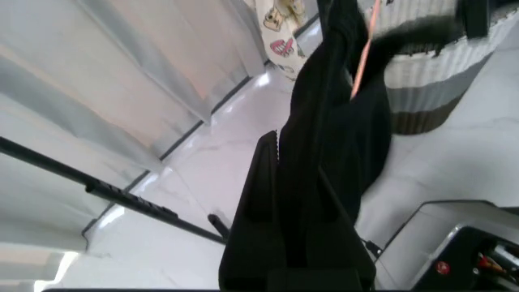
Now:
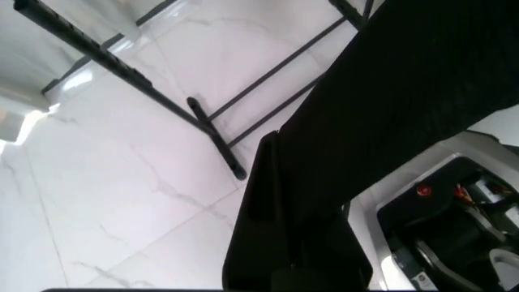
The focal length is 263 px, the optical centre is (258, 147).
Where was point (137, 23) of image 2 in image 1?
[160, 159]
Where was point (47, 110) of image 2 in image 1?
[85, 249]
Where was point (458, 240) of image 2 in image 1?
out of view
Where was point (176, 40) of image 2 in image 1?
[193, 166]
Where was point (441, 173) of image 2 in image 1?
[452, 246]
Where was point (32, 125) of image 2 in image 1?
[68, 264]
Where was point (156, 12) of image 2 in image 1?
[174, 147]
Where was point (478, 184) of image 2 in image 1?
[497, 250]
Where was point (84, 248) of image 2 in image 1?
out of view
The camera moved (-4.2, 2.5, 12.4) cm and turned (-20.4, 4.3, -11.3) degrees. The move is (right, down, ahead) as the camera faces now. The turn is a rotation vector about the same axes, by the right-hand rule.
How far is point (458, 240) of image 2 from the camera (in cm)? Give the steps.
Same point in image 1: out of view, so can't triangulate
Depth ≈ 64.5 cm
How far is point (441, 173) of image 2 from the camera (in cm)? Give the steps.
Same point in image 1: (452, 246)
Lens distortion: small
Corrected for the turn = (452, 246) rotated by (20.4, -4.3, 11.3) degrees = (398, 176)
Parallax in x = 398 - 441 = -43 px
Pixels from centre = 398 - 258 = 140 px
Depth = (focal length × move right - pixels from centre × move ahead) / parallax = (263 × (-4.2) - 140 × 12.4) / (-43) = (-1104.6 - 1736) / (-43) = -2840.6 / (-43) = 66.1 cm
